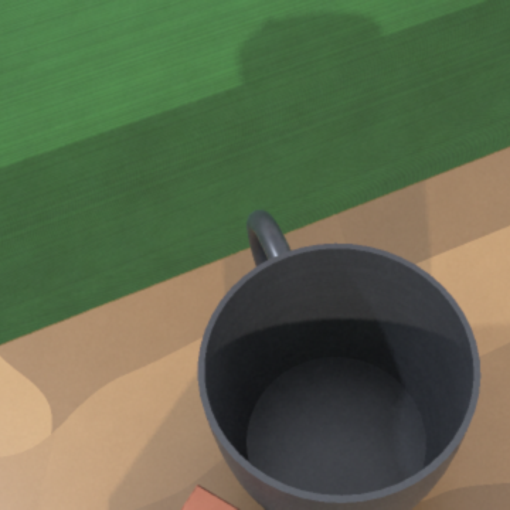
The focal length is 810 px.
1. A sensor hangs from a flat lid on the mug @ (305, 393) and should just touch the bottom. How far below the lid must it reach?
7.7 cm
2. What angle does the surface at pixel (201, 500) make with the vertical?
90°
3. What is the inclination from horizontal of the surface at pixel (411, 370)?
78°
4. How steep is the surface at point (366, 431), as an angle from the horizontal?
0°
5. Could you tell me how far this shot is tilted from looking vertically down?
33°
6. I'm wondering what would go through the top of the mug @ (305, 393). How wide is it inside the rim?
9.3 cm
